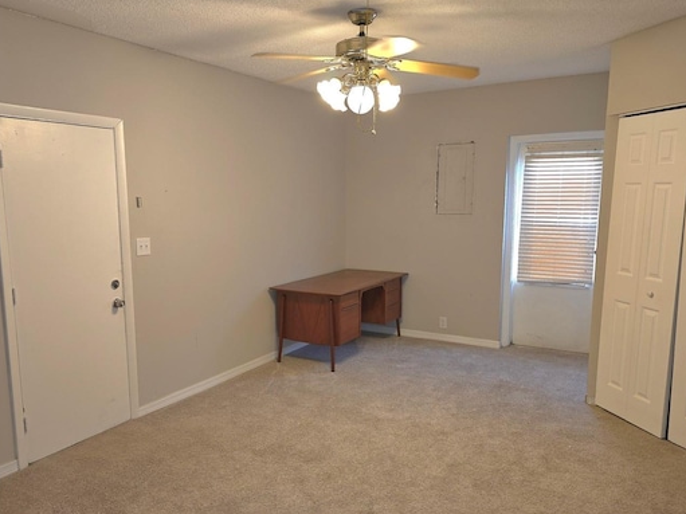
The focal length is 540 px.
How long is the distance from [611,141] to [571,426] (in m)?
1.93

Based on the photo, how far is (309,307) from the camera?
4.71 metres

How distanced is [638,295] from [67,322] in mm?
3590

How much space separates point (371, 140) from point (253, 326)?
241cm

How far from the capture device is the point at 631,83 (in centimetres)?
355

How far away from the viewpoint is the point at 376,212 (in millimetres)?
5828

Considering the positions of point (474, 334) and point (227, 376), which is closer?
point (227, 376)

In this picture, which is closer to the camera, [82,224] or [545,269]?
[82,224]

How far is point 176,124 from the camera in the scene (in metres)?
3.82

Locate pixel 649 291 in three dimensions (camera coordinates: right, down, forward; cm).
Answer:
(193, 22, 346)

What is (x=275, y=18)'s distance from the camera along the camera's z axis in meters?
3.03

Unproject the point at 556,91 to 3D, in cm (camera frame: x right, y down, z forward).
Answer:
(188, -145, 489)

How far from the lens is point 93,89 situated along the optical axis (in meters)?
3.23

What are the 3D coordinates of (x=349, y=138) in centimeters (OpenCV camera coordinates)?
(7, -128, 588)

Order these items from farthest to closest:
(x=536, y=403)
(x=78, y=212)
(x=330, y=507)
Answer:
(x=536, y=403), (x=78, y=212), (x=330, y=507)

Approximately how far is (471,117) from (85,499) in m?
4.49

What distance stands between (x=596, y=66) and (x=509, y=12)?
1763 millimetres

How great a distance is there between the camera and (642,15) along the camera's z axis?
3149 millimetres

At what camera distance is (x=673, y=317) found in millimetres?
3296

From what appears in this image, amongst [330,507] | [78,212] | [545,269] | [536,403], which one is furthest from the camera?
[545,269]

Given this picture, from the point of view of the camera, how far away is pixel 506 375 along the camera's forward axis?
458 cm

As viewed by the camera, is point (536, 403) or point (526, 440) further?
point (536, 403)

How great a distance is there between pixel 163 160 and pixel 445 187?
2866 millimetres
